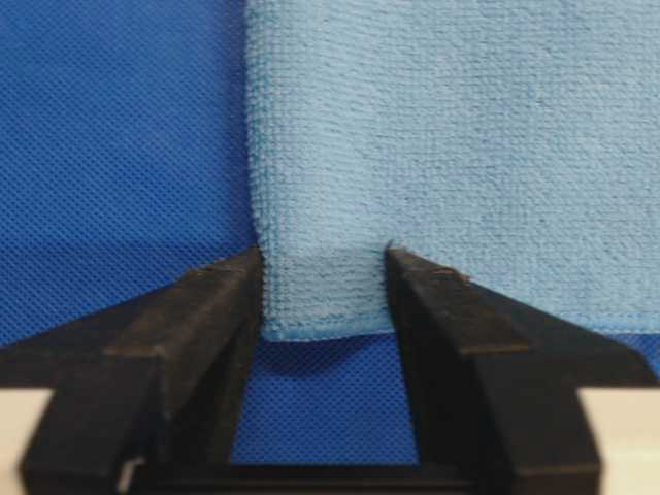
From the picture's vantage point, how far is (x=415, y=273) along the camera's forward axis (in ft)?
0.452

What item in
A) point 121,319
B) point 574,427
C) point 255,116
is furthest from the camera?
point 255,116

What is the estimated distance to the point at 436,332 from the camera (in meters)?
0.110

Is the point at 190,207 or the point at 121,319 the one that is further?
the point at 190,207

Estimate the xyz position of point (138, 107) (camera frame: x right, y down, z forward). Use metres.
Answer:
(-0.046, -0.035, 0.167)

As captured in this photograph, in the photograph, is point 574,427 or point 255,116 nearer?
point 574,427

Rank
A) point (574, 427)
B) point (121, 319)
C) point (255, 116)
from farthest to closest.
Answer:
point (255, 116) → point (121, 319) → point (574, 427)

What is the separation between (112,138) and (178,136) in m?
0.017

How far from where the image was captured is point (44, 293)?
0.542ft

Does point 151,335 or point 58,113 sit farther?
point 58,113

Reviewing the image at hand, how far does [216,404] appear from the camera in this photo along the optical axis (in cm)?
12.9

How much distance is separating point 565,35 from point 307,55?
0.067m

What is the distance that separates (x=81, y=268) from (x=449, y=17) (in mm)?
113

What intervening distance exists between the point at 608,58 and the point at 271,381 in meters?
0.120

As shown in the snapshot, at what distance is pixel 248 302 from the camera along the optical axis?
0.478ft

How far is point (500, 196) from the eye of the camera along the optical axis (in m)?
0.168

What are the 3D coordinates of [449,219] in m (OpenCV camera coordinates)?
(0.033, -0.006, 0.167)

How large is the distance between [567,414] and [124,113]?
5.15 inches

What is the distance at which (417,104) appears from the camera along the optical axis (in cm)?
16.7

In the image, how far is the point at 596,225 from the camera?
0.548ft

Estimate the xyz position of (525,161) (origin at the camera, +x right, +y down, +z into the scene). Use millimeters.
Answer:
(53, -21, 168)

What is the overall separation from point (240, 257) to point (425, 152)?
5.4cm

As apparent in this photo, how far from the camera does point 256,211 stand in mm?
160
